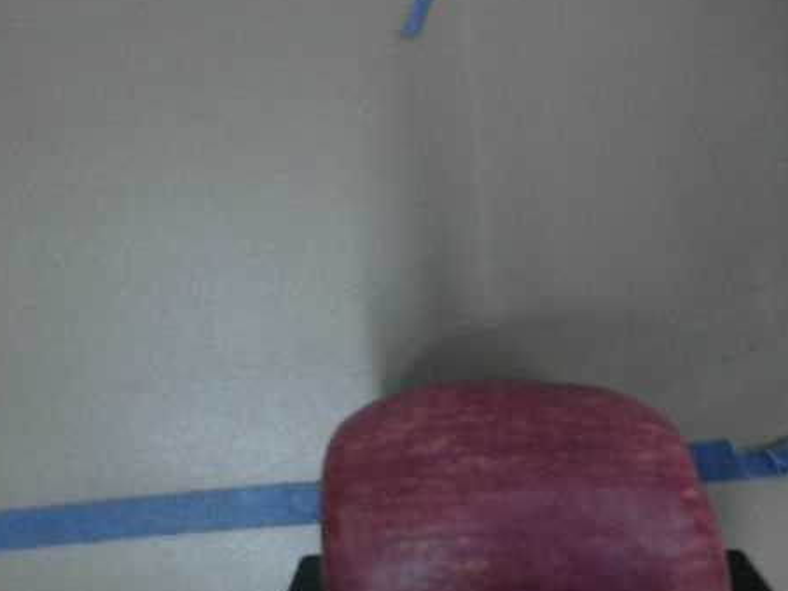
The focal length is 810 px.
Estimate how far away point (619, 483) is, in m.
0.13
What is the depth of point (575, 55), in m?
0.17
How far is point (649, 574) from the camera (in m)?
0.13
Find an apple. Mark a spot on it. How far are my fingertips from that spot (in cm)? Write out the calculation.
Where the fingertips would meet: pixel (519, 588), depth ≈ 16.0 cm
Apple: pixel (523, 553), depth ≈ 12.8 cm
Ahead = object depth − fingertip depth = 12.8 − 16.0 = -3.2 cm
Right of the fingertips ≈ -0.2 cm
Down from the fingertips ≈ -1.7 cm
Total distance = √(ahead² + right² + down²) = √((-3.2)² + (-0.2)² + (-1.7)²) = 3.6 cm
